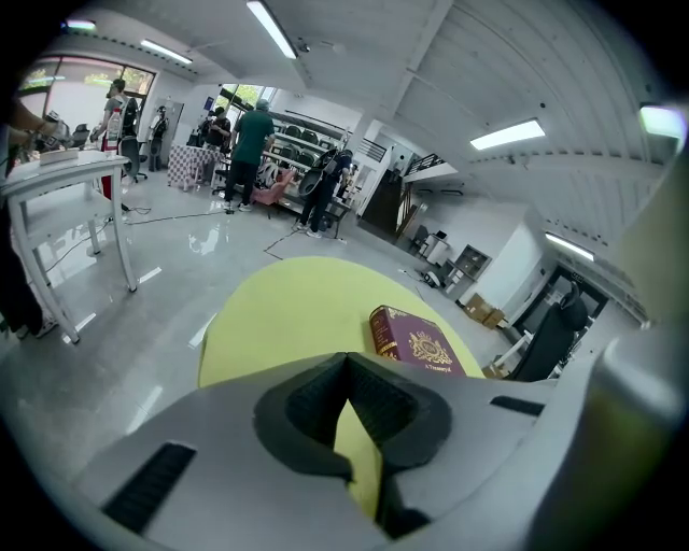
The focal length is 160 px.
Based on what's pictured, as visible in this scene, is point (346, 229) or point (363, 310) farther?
point (346, 229)

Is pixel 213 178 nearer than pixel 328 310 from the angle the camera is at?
No

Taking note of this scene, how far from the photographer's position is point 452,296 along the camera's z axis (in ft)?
10.633

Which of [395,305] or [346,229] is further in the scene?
[346,229]

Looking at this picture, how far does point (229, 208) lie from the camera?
2.083 meters

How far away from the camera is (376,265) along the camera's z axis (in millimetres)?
2855

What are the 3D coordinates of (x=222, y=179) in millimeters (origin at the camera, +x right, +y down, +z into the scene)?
(-2435, -1912, 2513)

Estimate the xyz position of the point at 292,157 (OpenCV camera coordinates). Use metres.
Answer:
(-0.967, -2.195, 2.577)

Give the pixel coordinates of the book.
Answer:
(421, 342)

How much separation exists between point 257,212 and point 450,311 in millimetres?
3909

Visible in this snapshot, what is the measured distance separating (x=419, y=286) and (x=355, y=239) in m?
1.723

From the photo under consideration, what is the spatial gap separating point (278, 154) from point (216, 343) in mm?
3649

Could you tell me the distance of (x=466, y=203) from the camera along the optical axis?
12.740 feet

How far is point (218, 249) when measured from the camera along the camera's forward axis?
1.316 metres

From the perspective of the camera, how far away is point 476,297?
2.913m

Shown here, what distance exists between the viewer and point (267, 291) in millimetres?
248

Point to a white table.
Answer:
(65, 173)

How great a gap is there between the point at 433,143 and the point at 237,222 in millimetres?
3979

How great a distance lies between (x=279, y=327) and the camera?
207mm
